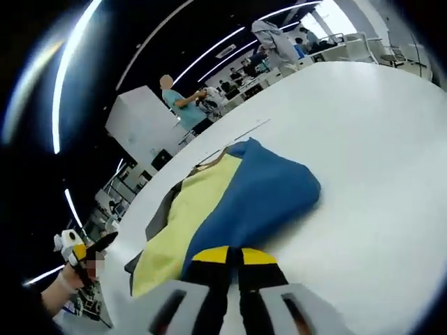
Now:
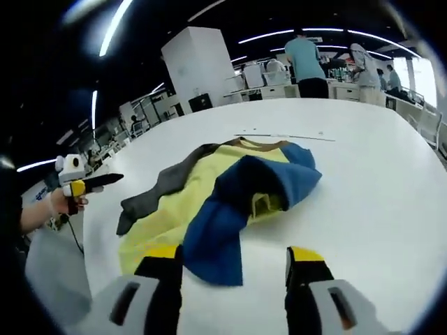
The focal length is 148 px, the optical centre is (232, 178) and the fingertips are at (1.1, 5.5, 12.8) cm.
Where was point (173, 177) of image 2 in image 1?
[155, 224]
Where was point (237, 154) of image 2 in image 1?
[198, 179]
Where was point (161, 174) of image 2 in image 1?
[147, 228]
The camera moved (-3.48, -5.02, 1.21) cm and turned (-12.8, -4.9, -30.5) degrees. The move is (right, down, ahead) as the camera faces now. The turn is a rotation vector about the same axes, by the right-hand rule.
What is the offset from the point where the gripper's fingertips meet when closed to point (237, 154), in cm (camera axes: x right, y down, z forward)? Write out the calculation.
Match in image 1: (198, 179)
Lens distortion: small
With the camera's turn undone = (198, 179) rotated by (12.8, 4.9, 30.5) degrees = (223, 133)
Parallax in y = 133 - 154 = -21 px
Pixels from centre = 133 - 178 = -45 px
Depth = (focal length * move down - pixels from centre * move ahead) / parallax = (148 * (-5.02) - (-45) * 1.21) / (-21) = (-742.96 - (-54.45)) / (-21) = -688.51 / (-21) = 32.8 cm
Right of the camera: about 1.3 cm
Down from the camera: about -5.3 cm
From the fingertips = (right, down, depth) - fingertips = (1.3, -5.3, 32.8) - (1.1, 5.5, 12.8) = (0.2, -10.8, 20.0) cm
Is that point where the fingertips would close? no
